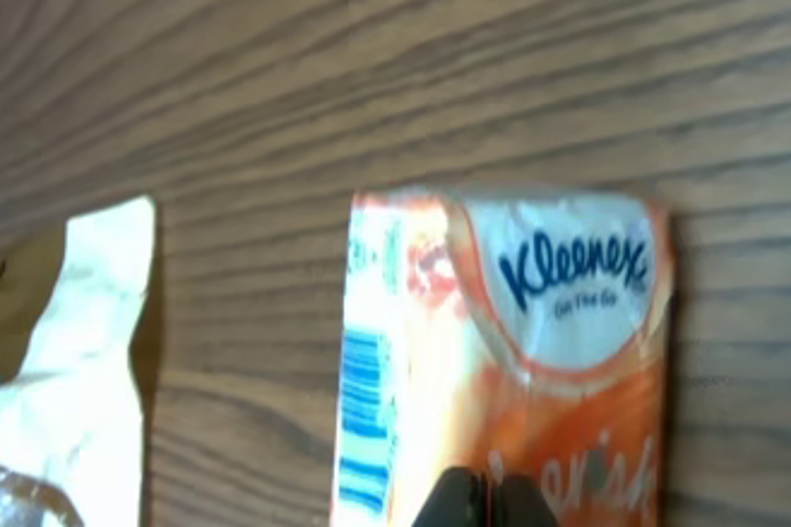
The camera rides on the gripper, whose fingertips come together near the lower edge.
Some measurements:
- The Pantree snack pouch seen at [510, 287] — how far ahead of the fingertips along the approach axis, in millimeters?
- 24 millimeters.
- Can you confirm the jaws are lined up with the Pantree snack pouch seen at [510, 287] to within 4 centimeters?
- Yep.
